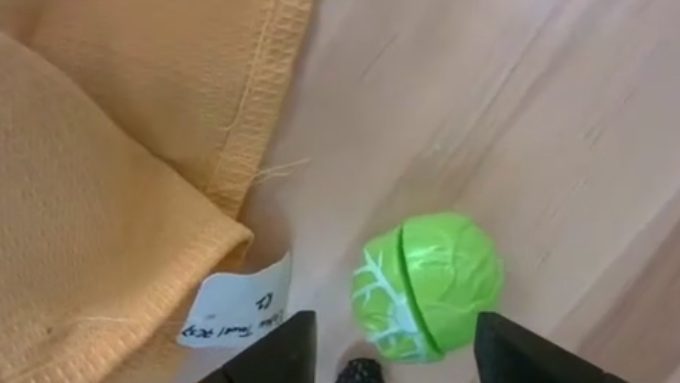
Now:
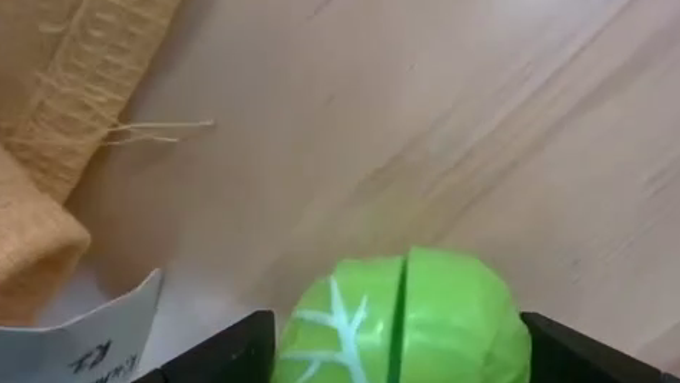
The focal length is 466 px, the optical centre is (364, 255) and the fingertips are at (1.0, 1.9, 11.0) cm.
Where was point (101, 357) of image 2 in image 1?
[269, 302]
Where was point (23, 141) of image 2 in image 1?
[213, 191]
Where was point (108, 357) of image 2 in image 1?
[272, 303]
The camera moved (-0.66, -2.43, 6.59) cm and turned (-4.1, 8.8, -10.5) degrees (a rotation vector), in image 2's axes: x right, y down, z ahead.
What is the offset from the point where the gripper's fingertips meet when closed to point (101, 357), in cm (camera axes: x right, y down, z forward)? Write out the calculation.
Match in image 1: (269, 302)
Lens distortion: small
With the camera's turn undone = (269, 302) rotated by (4.1, -8.8, 10.5) degrees = (188, 244)
Shift in y = 244 - 357 = -113 px
Pixels from centre = 244 - 255 = -11 px
Depth = (focal length × move down - pixels from centre × move ahead) / shift = (466 × (-2.43) - (-11) × 6.59) / (-113) = (-1132.38 - (-72.49)) / (-113) = -1059.89 / (-113) = 9.4 cm
Right of the camera = (x - centre x) × depth / focal length = (101 - 364) × 9.4 / 466 = -5.3 cm
Down from the camera = (y - centre y) × depth / focal length = (357 - 255) × 9.4 / 466 = 2.1 cm
From the fingertips = (right, down, depth) - fingertips = (-5.3, 2.1, 9.4) - (1.0, 1.9, 11.0) = (-6.3, 0.2, -1.6) cm
If I closed now, would that point be between the fingertips? no
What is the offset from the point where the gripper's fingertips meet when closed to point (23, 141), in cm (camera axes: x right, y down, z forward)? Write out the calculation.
Match in image 1: (213, 191)
Lens distortion: small
With the camera's turn undone = (213, 191) rotated by (4.1, -8.8, 10.5) degrees = (145, 116)
Shift in x = 145 - 23 = 122 px
Pixels from centre = 145 - 364 = -219 px
Depth = (focal length × move right - pixels from centre × move ahead) / shift = (466 × (-0.66) - (-219) × 6.59) / 122 = (-307.56 - (-1443.21)) / 122 = 1135.65 / 122 = 9.3 cm
Right of the camera = (x - centre x) × depth / focal length = (23 - 364) × 9.3 / 466 = -6.8 cm
Down from the camera = (y - centre y) × depth / focal length = (141 - 255) × 9.3 / 466 = -2.3 cm
From the fingertips = (right, down, depth) - fingertips = (-6.8, -2.3, 9.3) - (1.0, 1.9, 11.0) = (-7.8, -4.2, -1.7) cm
If I closed now, would that point be between the fingertips? no
